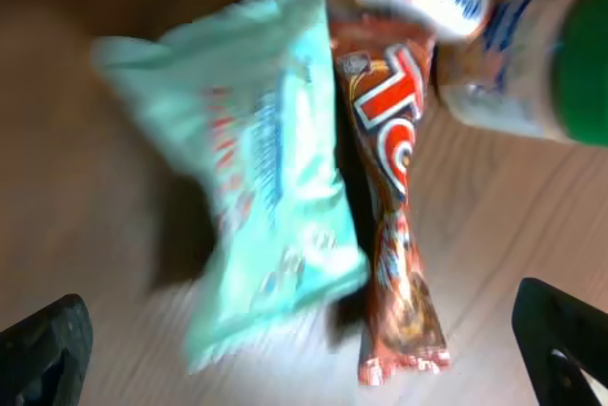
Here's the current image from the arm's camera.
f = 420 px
Left or right of the gripper: the orange-red snack bar @ (393, 199)?

Right

which closer to fingertip, the green cap @ (580, 64) or the mint-green packet @ (270, 186)

The mint-green packet

How much approach distance remains between the fingertips and the orange-red snack bar @ (393, 199)? (in inches)

3.3 inches

